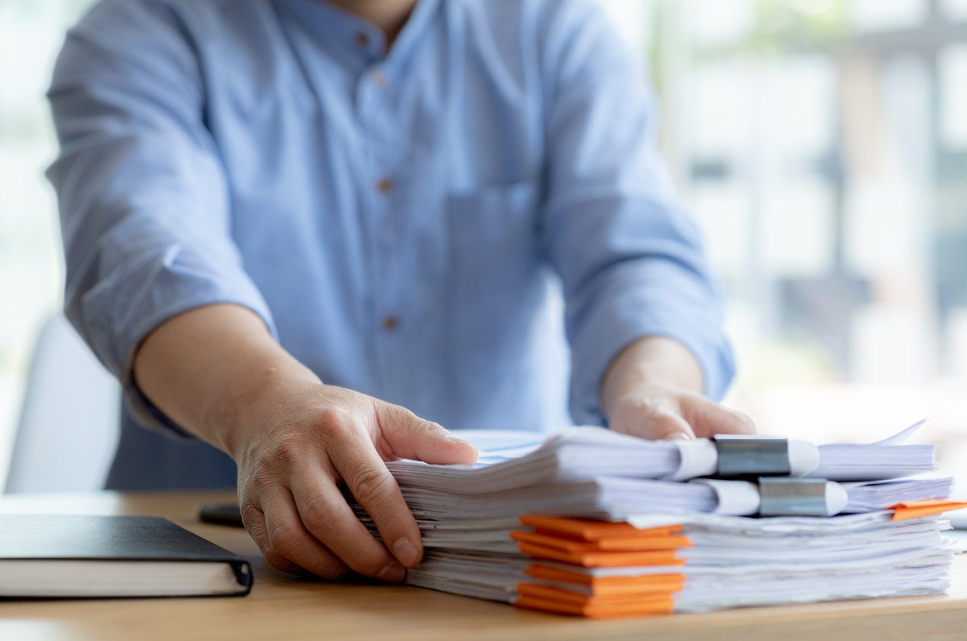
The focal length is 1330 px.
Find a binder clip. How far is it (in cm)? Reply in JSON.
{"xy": [800, 497], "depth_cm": 62.7}
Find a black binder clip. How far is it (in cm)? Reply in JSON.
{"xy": [751, 456], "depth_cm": 62.8}
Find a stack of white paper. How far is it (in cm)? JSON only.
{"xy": [671, 527], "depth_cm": 59.6}
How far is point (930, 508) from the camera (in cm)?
65.8
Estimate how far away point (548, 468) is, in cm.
58.4
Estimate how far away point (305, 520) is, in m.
0.68
